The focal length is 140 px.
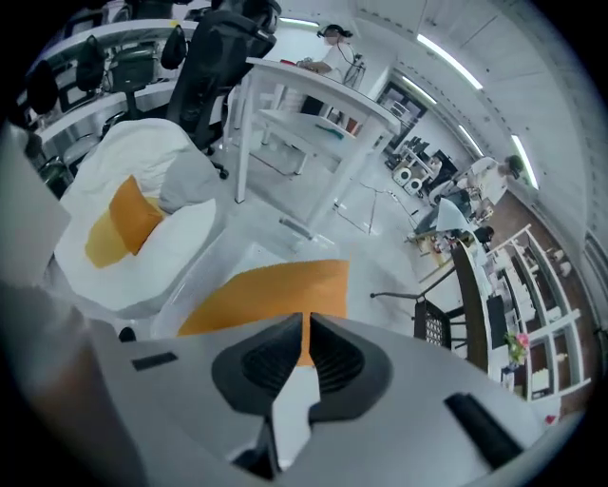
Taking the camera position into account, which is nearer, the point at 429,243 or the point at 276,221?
the point at 276,221

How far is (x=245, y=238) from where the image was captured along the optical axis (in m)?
0.806

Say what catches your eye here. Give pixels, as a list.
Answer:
- large orange pillow [275, 290]
- clear storage bin [220, 260]
- smaller orange pillow [133, 214]

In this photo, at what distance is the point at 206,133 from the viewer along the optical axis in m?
0.564

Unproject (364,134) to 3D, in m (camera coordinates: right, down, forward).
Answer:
(0.167, -0.318, 0.343)

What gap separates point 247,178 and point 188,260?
863mm

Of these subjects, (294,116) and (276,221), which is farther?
(276,221)

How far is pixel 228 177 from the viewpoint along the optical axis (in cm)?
99.0

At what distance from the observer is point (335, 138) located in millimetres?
606

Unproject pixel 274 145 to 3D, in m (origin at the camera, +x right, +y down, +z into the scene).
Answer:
(-0.399, -1.199, 1.522)

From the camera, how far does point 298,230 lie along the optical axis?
660mm

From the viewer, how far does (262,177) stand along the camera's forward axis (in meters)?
1.137

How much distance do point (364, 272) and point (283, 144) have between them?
5.812 feet

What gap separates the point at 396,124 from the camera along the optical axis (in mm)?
268

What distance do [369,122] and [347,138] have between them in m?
0.442

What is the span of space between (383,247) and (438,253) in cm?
63.8

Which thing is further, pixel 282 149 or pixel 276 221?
pixel 282 149

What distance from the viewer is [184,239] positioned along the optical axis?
0.439m
